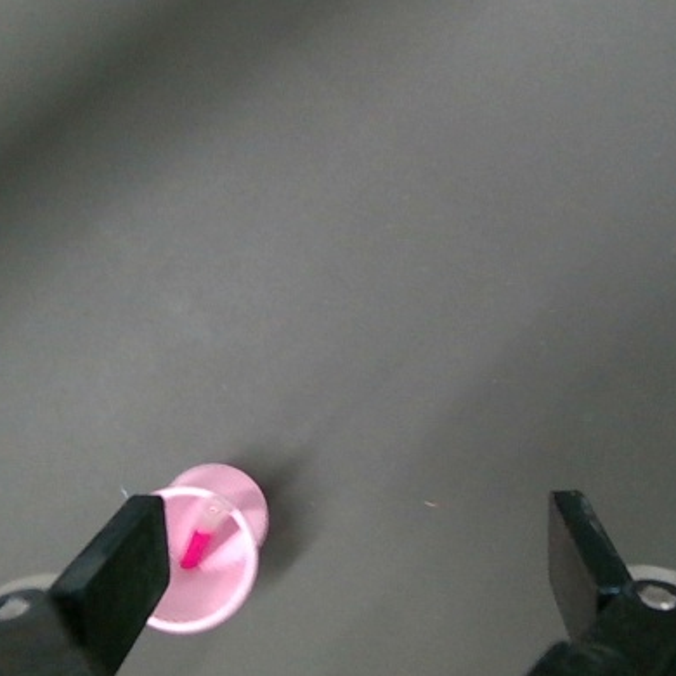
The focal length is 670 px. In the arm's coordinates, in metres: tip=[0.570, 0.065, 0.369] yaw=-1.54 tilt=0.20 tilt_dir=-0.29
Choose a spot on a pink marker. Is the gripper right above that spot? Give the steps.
Pink marker: pixel (198, 545)
Going straight down, the gripper lands at: (361, 411)
Offset right in the picture ~ -0.120 m
Offset up in the picture ~ -0.091 m
Picture right, in the arm's axes = (cos(yaw), sin(yaw)) = (cos(-1.54), sin(-1.54)) = (0.031, -1.000)
Picture up, in the arm's axes = (-sin(yaw), cos(yaw)) = (1.000, 0.031)
Move = offset right * picture right + offset up * picture up = -0.120 * (0.031, -1.000) + (-0.091) * (1.000, 0.031) = (-0.095, 0.117) m
New position = tip + move = (0.570, 0.065) + (-0.095, 0.117) = (0.475, 0.182) m
Length of the move = sqrt((-0.095)**2 + 0.117**2) = 0.151 m
Lined up (within 0.02 m)? 0.151 >= 0.02, so no
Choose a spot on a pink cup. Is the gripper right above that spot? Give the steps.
Pink cup: pixel (226, 598)
Going straight down, the gripper lands at: (361, 411)
Offset right in the picture ~ -0.090 m
Offset up in the picture ~ -0.112 m
Picture right, in the arm's axes = (cos(yaw), sin(yaw)) = (cos(-1.54), sin(-1.54)) = (0.031, -1.000)
Picture up, in the arm's axes = (-sin(yaw), cos(yaw)) = (1.000, 0.031)
Move = offset right * picture right + offset up * picture up = -0.090 * (0.031, -1.000) + (-0.112) * (1.000, 0.031) = (-0.115, 0.087) m
New position = tip + move = (0.570, 0.065) + (-0.115, 0.087) = (0.455, 0.152) m
Length of the move = sqrt((-0.115)**2 + 0.087**2) = 0.144 m
Lined up (within 0.02 m)? 0.144 >= 0.02, so no
